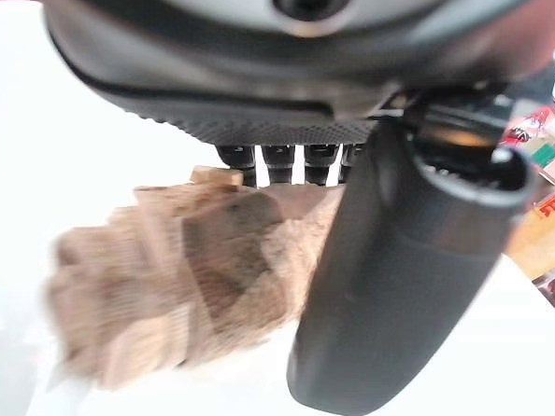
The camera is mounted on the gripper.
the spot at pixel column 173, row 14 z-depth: 1.7 inches
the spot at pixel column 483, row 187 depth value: 1.7 inches
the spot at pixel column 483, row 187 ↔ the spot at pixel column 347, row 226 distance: 1.0 inches
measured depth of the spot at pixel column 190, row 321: 4.1 inches
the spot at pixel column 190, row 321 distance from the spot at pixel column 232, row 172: 2.7 inches
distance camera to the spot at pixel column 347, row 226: 2.3 inches
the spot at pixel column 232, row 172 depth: 5.4 inches
